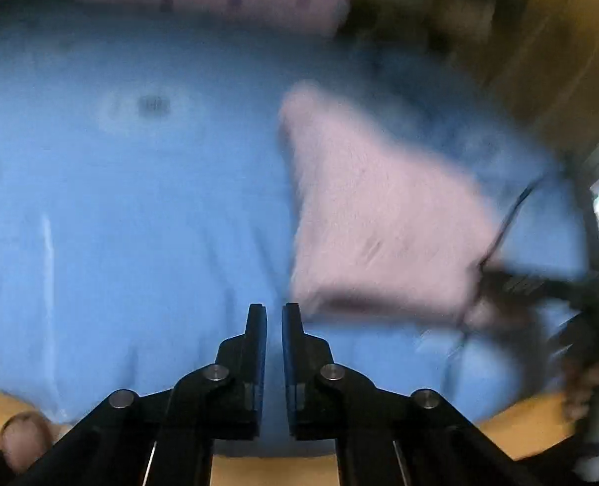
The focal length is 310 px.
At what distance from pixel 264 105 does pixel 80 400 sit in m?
0.385

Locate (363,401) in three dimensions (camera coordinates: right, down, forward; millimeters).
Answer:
(17, 40, 70)

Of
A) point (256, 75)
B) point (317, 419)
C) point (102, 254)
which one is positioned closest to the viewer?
point (317, 419)

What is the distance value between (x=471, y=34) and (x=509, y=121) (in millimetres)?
605

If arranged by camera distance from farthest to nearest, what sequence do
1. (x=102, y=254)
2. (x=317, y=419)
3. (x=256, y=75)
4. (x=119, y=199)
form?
(x=256, y=75), (x=119, y=199), (x=102, y=254), (x=317, y=419)

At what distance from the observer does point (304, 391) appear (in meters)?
0.077

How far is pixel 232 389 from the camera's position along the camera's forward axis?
0.074m

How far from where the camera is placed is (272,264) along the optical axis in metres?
0.212

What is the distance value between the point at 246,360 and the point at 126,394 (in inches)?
1.46

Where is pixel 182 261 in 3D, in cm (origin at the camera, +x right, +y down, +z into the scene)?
(-7.5, 1.2, 18.6)

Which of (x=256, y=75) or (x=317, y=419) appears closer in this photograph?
(x=317, y=419)

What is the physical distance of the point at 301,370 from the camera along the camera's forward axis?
0.279 ft

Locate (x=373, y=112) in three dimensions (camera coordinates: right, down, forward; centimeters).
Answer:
(13.7, -23.2, 50.3)

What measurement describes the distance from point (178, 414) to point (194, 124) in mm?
302

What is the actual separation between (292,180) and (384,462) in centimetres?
25.9

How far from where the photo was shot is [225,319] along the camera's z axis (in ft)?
0.561

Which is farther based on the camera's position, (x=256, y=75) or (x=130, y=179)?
(x=256, y=75)

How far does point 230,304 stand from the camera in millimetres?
179

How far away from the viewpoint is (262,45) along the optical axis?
625mm

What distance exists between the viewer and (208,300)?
0.574 feet

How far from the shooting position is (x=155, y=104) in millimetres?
301

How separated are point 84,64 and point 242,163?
0.354 meters

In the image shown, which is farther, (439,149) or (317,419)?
(439,149)
